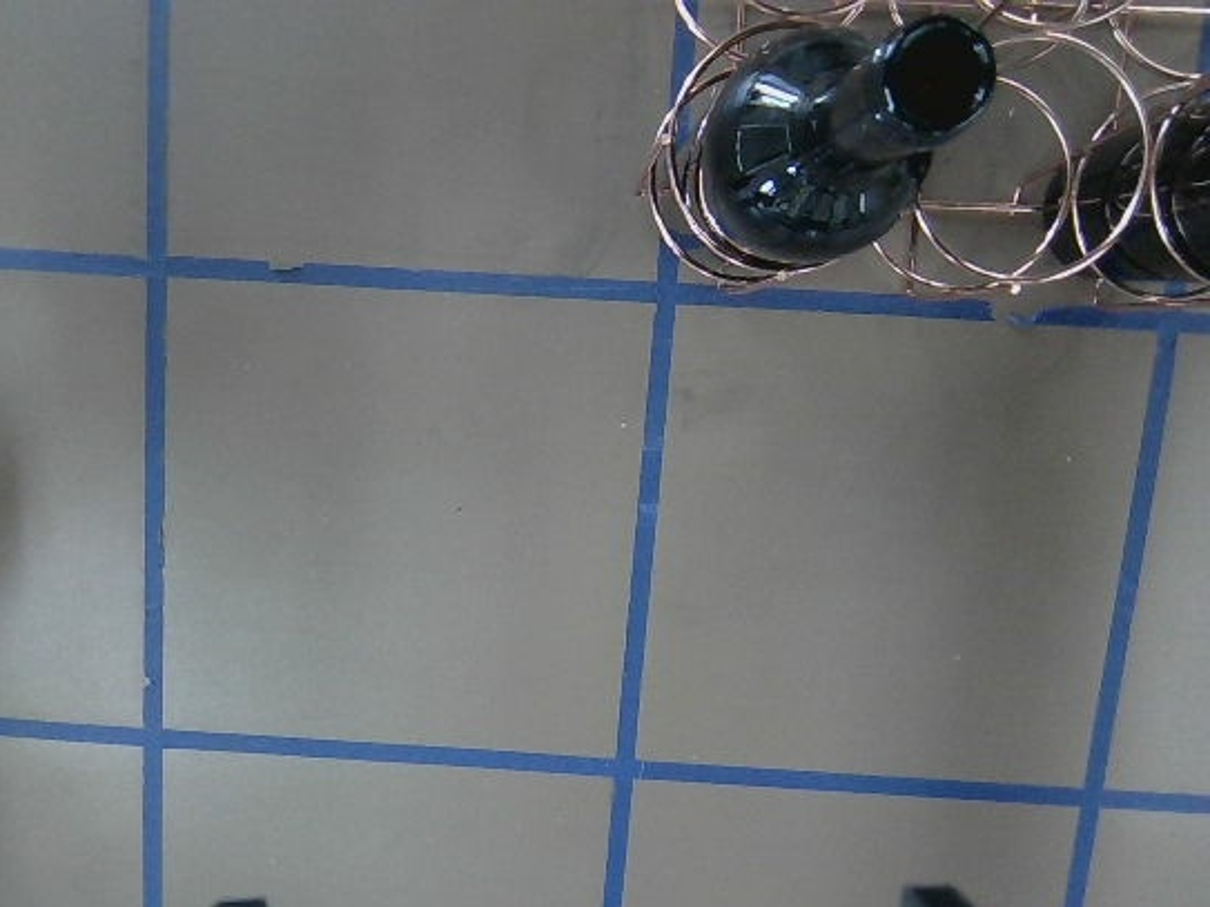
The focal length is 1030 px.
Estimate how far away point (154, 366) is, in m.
0.504
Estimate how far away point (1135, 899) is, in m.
0.535
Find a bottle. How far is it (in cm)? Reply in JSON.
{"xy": [821, 134], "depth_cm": 28.5}
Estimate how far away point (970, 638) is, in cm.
51.4
